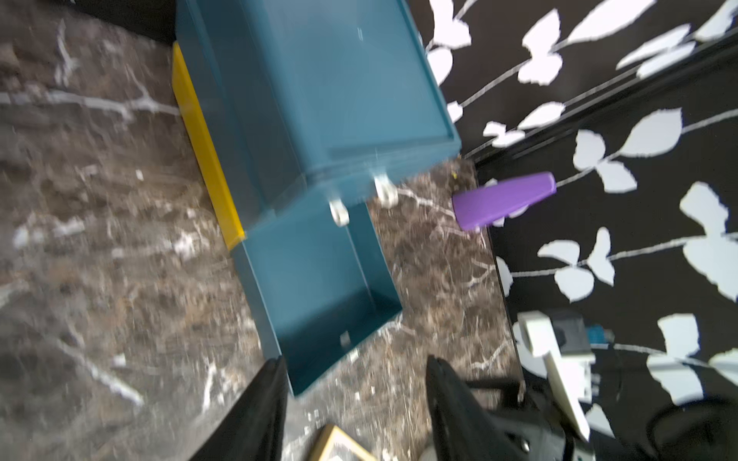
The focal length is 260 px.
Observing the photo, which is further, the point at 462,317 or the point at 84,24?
the point at 462,317

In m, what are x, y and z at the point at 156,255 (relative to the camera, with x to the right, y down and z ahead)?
(-0.216, 0.032, 0.272)

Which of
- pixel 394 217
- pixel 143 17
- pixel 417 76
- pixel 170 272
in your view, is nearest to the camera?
pixel 417 76

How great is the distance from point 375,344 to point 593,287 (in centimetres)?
56.8

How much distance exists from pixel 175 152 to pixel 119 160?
0.168 feet

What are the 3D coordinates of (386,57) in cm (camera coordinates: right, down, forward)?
(2.1, -13.3, 22.1)

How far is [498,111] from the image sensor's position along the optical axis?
1.969 feet

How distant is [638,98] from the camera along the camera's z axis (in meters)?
0.567

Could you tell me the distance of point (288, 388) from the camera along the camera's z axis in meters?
0.078

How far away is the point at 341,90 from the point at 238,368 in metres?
0.291

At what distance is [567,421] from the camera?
20.0cm

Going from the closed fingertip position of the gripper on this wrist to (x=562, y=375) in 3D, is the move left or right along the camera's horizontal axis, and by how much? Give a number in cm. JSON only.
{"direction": "right", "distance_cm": 16.0}

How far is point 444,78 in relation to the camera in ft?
1.603

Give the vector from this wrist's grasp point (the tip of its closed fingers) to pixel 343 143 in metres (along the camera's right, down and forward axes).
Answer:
(-0.012, -0.098, 0.071)

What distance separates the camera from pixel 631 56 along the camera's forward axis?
1.599ft

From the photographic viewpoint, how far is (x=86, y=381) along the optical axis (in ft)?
0.724

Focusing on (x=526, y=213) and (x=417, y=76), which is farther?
(x=526, y=213)

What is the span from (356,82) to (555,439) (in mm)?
280

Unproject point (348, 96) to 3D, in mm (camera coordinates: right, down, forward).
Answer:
(-9, -83, 181)

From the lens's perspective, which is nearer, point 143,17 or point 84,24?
point 84,24

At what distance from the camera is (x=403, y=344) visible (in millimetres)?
440

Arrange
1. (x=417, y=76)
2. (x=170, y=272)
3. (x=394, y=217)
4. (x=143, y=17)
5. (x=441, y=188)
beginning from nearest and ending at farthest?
(x=417, y=76) < (x=170, y=272) < (x=143, y=17) < (x=394, y=217) < (x=441, y=188)

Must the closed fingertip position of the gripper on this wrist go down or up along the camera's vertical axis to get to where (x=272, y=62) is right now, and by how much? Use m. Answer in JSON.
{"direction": "up", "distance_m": 0.139}

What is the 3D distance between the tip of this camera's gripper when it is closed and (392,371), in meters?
0.363

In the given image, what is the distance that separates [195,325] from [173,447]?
10.1cm

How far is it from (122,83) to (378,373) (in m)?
0.480

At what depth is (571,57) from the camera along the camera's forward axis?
473mm
